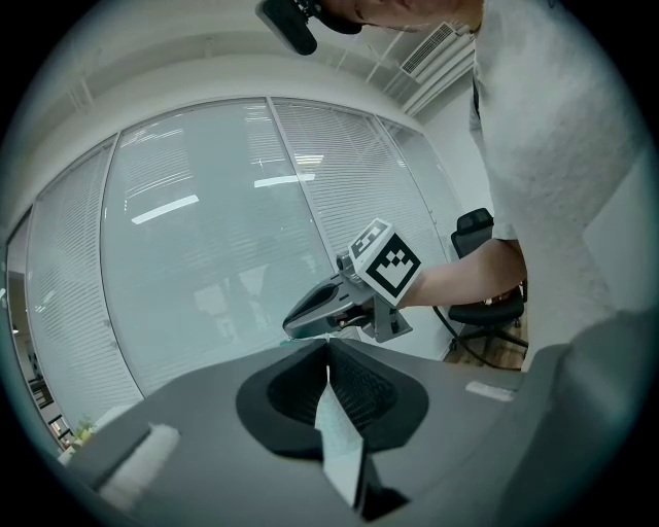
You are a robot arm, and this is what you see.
[request] Let me know the depth of point (351, 218). In cm, please.
[reply] 84.4
[request] Which sits further from the lens, point (305, 197) or point (259, 241)?
[reply] point (305, 197)
[request] Compare the depth of point (332, 240) and point (299, 294); which is closer to the camera?
[reply] point (299, 294)
